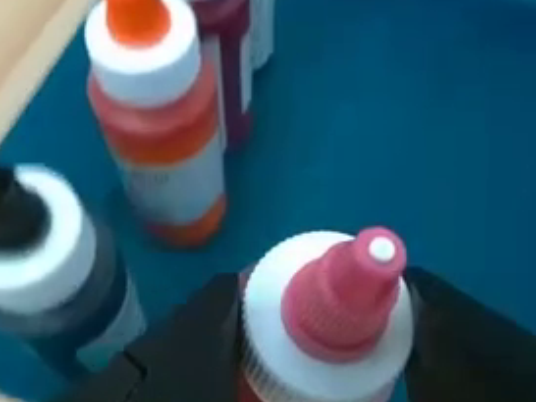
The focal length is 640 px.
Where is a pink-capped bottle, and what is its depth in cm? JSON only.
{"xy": [328, 306], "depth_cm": 8.5}
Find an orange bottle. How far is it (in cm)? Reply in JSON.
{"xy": [150, 85], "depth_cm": 15.2}
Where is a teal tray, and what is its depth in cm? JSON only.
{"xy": [482, 81], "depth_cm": 27.6}
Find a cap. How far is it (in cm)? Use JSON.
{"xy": [4, 208], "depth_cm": 11.7}
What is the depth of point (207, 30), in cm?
18.4
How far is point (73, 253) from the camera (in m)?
0.130
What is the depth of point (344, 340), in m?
0.087
